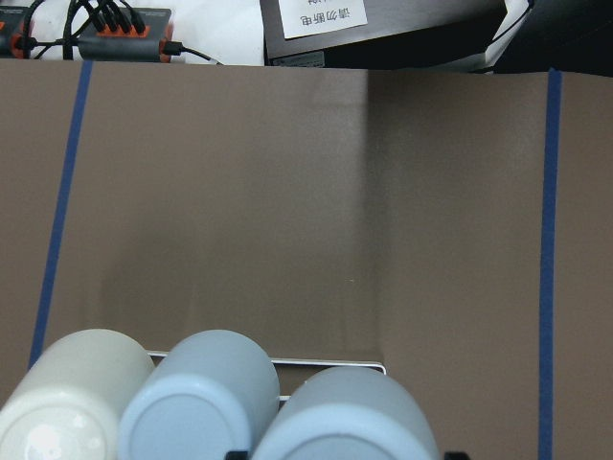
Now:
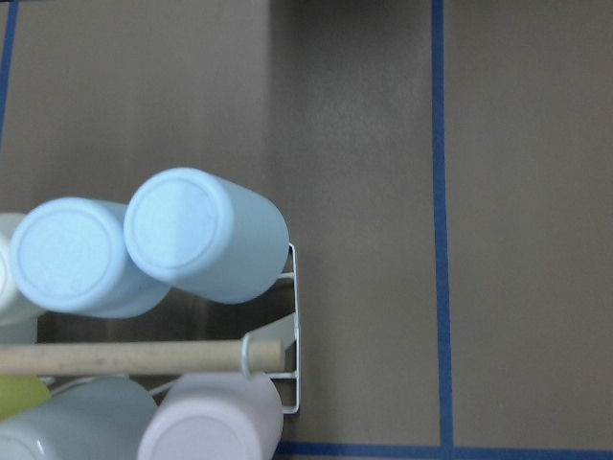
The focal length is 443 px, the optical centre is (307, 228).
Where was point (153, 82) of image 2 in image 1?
[234, 166]
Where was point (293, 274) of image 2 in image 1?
hidden
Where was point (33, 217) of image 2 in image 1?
[145, 397]
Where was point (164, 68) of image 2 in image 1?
[247, 151]
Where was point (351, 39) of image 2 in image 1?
[453, 139]
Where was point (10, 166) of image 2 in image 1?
[72, 242]
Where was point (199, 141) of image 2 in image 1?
[281, 236]
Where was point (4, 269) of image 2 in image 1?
[101, 443]
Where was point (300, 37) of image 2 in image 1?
[397, 132]
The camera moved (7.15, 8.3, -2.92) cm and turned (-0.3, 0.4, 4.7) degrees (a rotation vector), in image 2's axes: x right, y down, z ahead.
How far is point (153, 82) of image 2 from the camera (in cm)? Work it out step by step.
In image 1: (234, 166)
Lens distortion: small
Without the rotation = (234, 166) rotated by (0.3, -0.4, -4.7) degrees = (226, 170)
Disparity in y = 170 - 82 = 88 px
Pixels from centre = 170 - 228 = -58 px
Depth = (focal length * move down - pixels from centre * move ahead) / disparity = (443 * 8.3 - (-58) * (-2.92)) / 88 = (3676.9 - 169.36) / 88 = 3507.54 / 88 = 39.9 cm
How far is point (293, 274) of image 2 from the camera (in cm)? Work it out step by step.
In image 1: hidden, so can't triangulate
Depth ~ 35.8 cm
